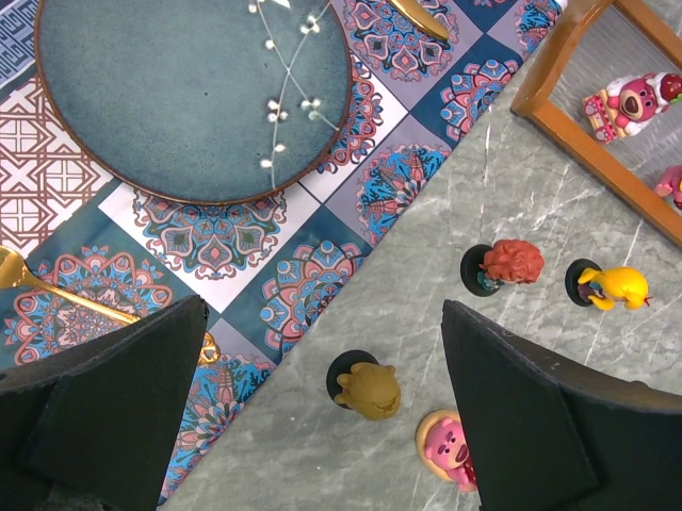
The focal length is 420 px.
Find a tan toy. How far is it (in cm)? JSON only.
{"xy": [360, 385], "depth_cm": 28.9}
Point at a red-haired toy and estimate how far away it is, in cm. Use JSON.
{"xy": [513, 261], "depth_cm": 32.4}
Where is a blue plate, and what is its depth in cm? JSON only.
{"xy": [176, 91], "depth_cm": 30.2}
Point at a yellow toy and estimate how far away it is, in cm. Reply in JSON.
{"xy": [600, 287], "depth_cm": 37.3}
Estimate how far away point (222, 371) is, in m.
0.304
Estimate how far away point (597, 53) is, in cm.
42.6
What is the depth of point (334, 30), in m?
0.323
